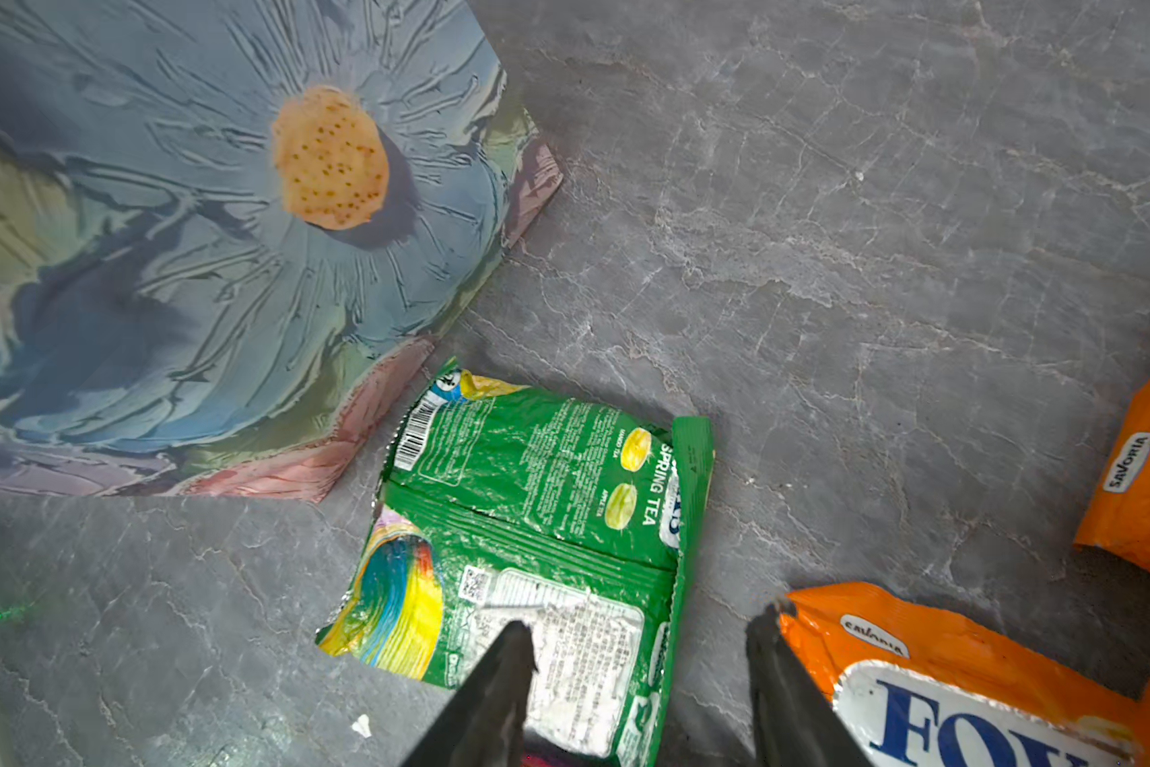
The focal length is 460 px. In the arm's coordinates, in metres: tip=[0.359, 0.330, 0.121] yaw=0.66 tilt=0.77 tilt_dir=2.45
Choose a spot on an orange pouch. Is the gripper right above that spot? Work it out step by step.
Orange pouch: pixel (983, 728)
Going straight down, the gripper lands at: (675, 593)
Offset right in the picture ~ 0.096 m
Offset up in the picture ~ -0.036 m
Picture right, in the arm's axes = (cos(yaw), sin(yaw)) = (cos(0.66), sin(0.66)) = (0.790, 0.613)
Picture up, in the arm's axes = (-sin(yaw), cos(yaw)) = (-0.613, 0.790)
Move = offset right * picture right + offset up * picture up = 0.096 * (0.790, 0.613) + (-0.036) * (-0.613, 0.790) = (0.098, 0.030) m
Target = tip + move = (0.359, 0.330) + (0.098, 0.030) = (0.457, 0.360) m
Distance to move = sqrt(0.098**2 + 0.030**2) = 0.102 m
Lined up (within 0.02 m)? 0.102 >= 0.02, so no
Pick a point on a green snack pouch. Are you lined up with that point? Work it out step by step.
Green snack pouch: pixel (543, 500)
Going straight down, the gripper lands at: (675, 593)
Offset right in the picture ~ -0.052 m
Offset up in the picture ~ 0.033 m
Picture right, in the arm's axes = (cos(yaw), sin(yaw)) = (cos(0.66), sin(0.66)) = (0.790, 0.613)
Picture up, in the arm's axes = (-sin(yaw), cos(yaw)) = (-0.613, 0.790)
Move = offset right * picture right + offset up * picture up = -0.052 * (0.790, 0.613) + 0.033 * (-0.613, 0.790) = (-0.061, -0.006) m
Target = tip + move = (0.359, 0.330) + (-0.061, -0.006) = (0.298, 0.324) m
Distance to move = sqrt((-0.061)**2 + (-0.006)**2) = 0.061 m
Lined up (within 0.02 m)? 0.061 >= 0.02, so no
